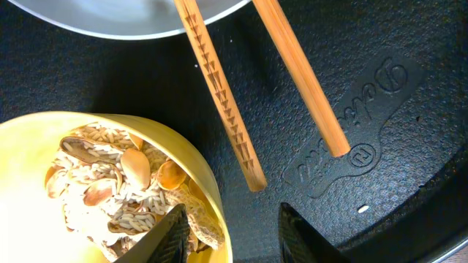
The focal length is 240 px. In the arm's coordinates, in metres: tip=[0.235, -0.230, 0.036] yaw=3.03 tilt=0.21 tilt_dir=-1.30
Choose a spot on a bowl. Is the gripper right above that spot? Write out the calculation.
Bowl: pixel (36, 239)
Spot straight below the gripper: (238, 173)
Gap right in the image ≈ -0.107 m
Gap up in the image ≈ -0.033 m
Image right, in the arm's axes = (cos(yaw), sin(yaw)) = (cos(3.03), sin(3.03)) = (-0.994, 0.111)
Image up, in the arm's axes = (-sin(yaw), cos(yaw)) = (-0.111, -0.994)
Move = gap right × image right + gap up × image up = -0.107 × (-0.994, 0.111) + (-0.033) × (-0.111, -0.994) = (0.110, 0.021) m
Target = tip + move = (0.235, -0.230) + (0.110, 0.021) = (0.345, -0.209) m
Length of the move = √(0.110² + 0.021²) = 0.112 m
Lined up (within 0.02 m)? 0.112 ≥ 0.02, so no
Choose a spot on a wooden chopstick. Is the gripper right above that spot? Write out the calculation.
Wooden chopstick: pixel (205, 43)
Spot straight below the gripper: (238, 173)
Gap right in the image ≈ -0.011 m
Gap up in the image ≈ 0.066 m
Image right, in the arm's axes = (cos(yaw), sin(yaw)) = (cos(3.03), sin(3.03)) = (-0.994, 0.111)
Image up, in the arm's axes = (-sin(yaw), cos(yaw)) = (-0.111, -0.994)
Move = gap right × image right + gap up × image up = -0.011 × (-0.994, 0.111) + 0.066 × (-0.111, -0.994) = (0.004, -0.067) m
Target = tip + move = (0.235, -0.230) + (0.004, -0.067) = (0.239, -0.297) m
Length of the move = √(0.004² + (-0.067)²) = 0.067 m
Lined up (within 0.02 m)? 0.067 ≥ 0.02, so no
